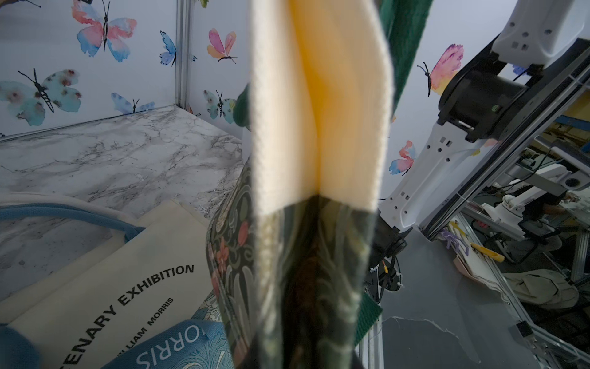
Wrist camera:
In this photo, does the spot at (189, 195) lie less than 90cm from the point the shot was taken from? Yes
Check: the spot at (495, 136) nearer than 60cm to camera? Yes
Has the spot at (426, 344) got more than 21cm of space between it and the camera? Yes
Which one is less deep in the scene, the spot at (100, 16) or the spot at (200, 338)? The spot at (200, 338)
What's the distance to the spot at (417, 186) from the camera position, in centimetres? A rough figure will do. Approx. 34cm
what's the real distance the spot at (200, 338) to the spot at (100, 16)
In centimetres, please. A rough figure will do. Approx. 68cm
Work out how far the spot at (417, 186) is from the spot at (495, 136). In centimetres, please. A rough figure will do. Approx. 11cm
